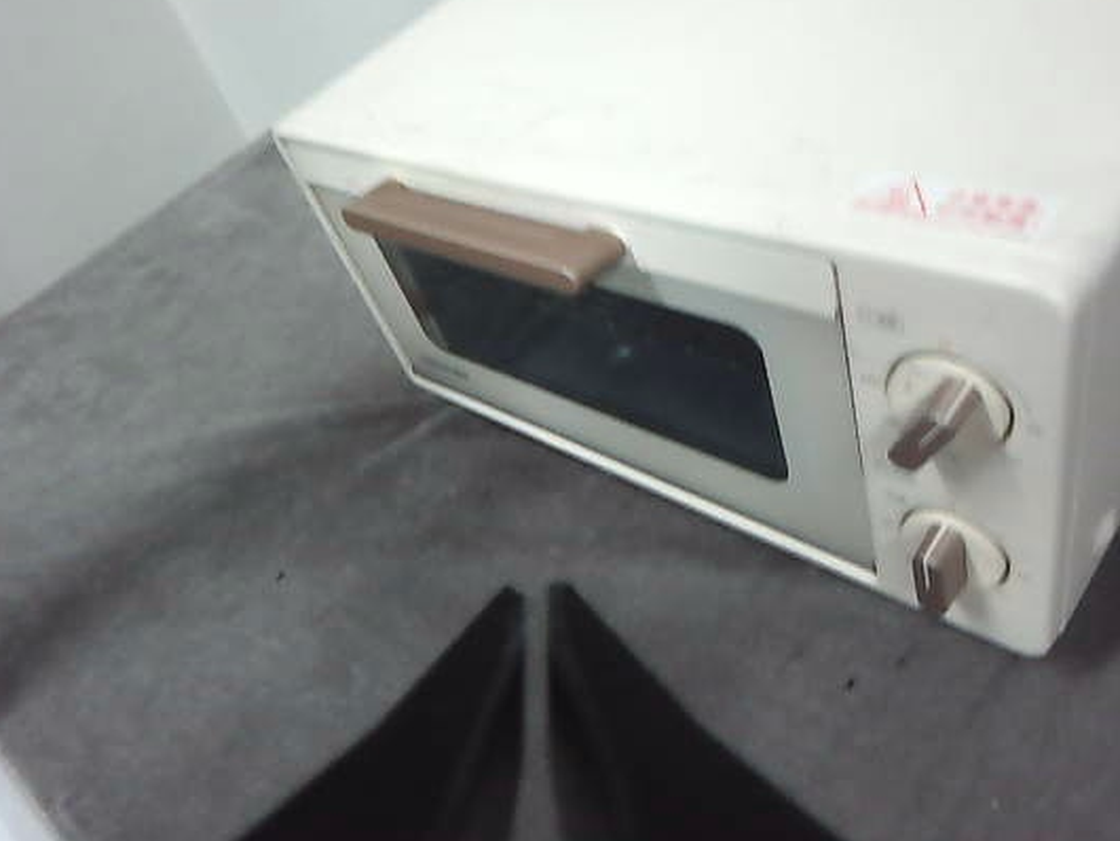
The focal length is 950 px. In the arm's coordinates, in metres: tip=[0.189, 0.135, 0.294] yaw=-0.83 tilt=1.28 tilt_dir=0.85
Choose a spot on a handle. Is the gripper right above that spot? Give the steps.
Handle: at (518, 248)
Where the gripper would land: below the picture
Error right in the picture ≈ -0.031 m
Error up in the picture ≈ 0.222 m
Picture right, in the arm's axes = (cos(yaw), sin(yaw)) = (cos(-0.83), sin(-0.83)) = (0.675, -0.738)
Picture up, in the arm's axes = (-sin(yaw), cos(yaw)) = (0.738, 0.675)
Move = error right × picture right + error up × picture up = -0.031 × (0.675, -0.738) + 0.222 × (0.738, 0.675) = (0.143, 0.173) m
Target = tip + move = (0.189, 0.135) + (0.143, 0.173) = (0.332, 0.308) m
Length of the move = √(0.143² + 0.173²) = 0.224 m
Lined up (within 0.02 m)? 0.224 ≥ 0.02, so no
